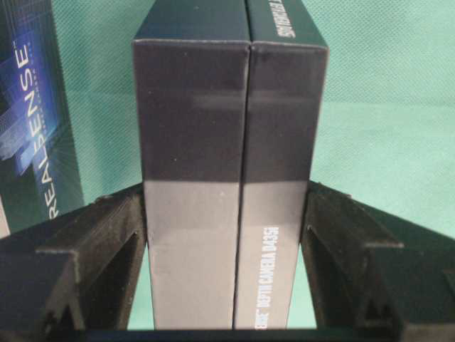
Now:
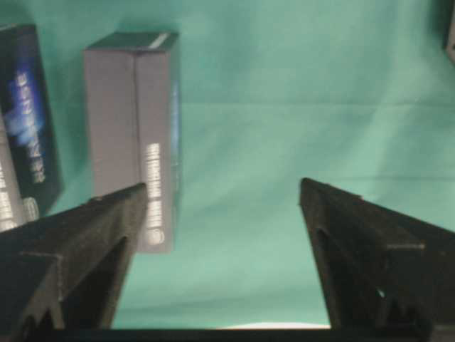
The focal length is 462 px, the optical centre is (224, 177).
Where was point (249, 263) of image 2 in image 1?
hidden
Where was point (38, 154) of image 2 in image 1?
[48, 178]
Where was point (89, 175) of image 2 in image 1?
hidden
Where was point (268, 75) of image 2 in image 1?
[416, 57]
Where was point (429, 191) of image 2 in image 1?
out of view
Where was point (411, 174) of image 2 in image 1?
out of view
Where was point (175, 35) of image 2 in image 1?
out of view
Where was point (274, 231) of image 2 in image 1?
hidden
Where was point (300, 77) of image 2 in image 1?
out of view
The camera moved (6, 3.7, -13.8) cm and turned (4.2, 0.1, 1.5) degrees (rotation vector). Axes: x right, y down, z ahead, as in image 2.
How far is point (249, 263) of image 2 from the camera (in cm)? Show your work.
Same point in image 1: hidden, so can't triangulate
Depth by eye ≈ 43.9 cm
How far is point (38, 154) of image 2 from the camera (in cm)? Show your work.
Same point in image 1: (48, 178)
Lens distortion: small
Corrected for the turn = (48, 178) rotated by (-4.2, -0.1, -1.5) degrees = (47, 217)
Shift in y = 217 - 154 = 63 px
Pixels from centre = 217 - 177 = 40 px
Depth = (focal length * move down - pixels from centre * move ahead) / shift = (462 * 3.7 - 40 * (-13.8)) / 63 = (1709.4 - (-552)) / 63 = 2261.4 / 63 = 35.9 cm
